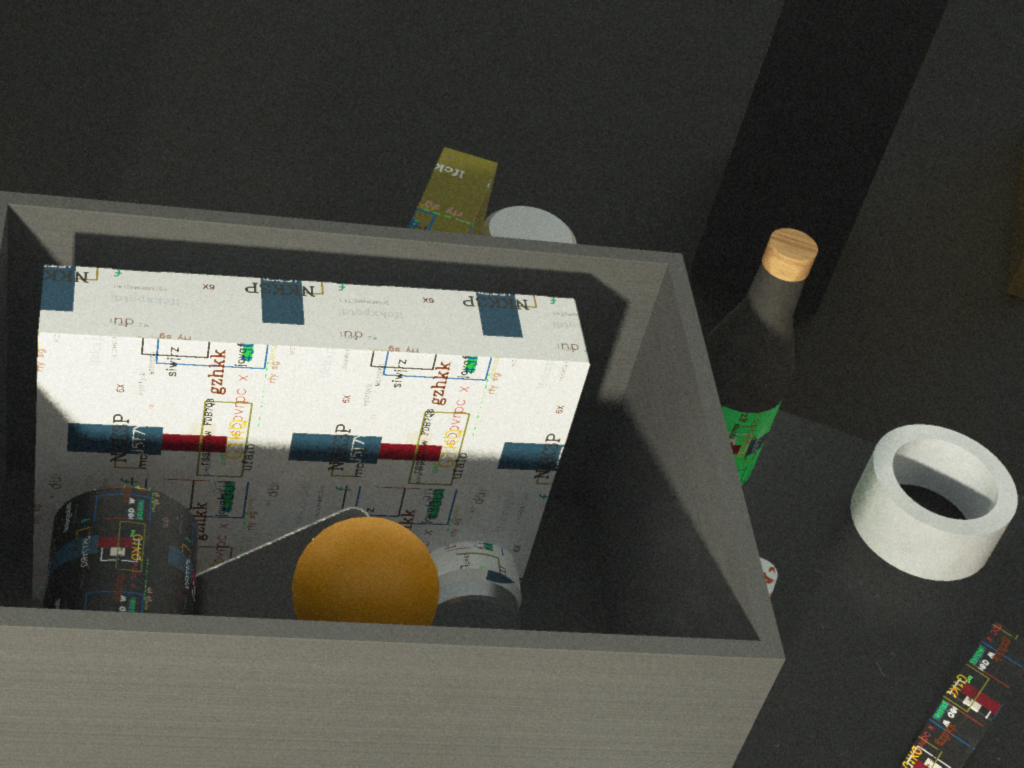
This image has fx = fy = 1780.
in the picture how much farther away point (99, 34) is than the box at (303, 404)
1911 mm
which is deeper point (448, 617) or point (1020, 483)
point (1020, 483)
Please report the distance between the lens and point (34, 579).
1043 mm
